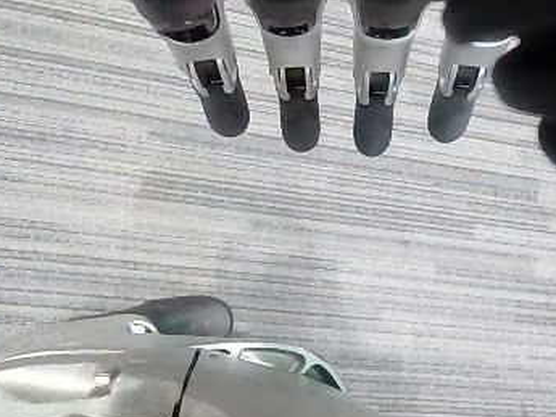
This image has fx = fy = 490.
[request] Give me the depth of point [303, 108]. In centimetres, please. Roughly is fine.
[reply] 17 centimetres
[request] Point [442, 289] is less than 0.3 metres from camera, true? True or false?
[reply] false
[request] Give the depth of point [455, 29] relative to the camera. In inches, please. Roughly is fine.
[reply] 3 inches
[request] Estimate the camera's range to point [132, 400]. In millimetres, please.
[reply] 160 millimetres
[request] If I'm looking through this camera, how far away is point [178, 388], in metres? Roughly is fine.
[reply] 0.16 metres
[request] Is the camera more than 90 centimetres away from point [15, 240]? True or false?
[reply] false
